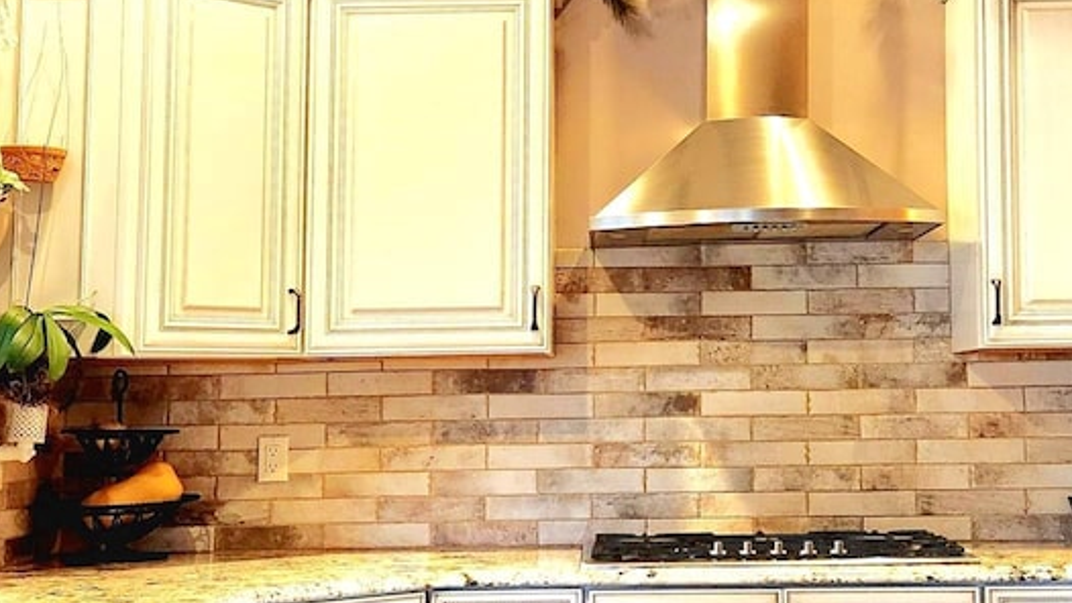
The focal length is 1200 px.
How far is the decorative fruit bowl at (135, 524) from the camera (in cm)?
288.3
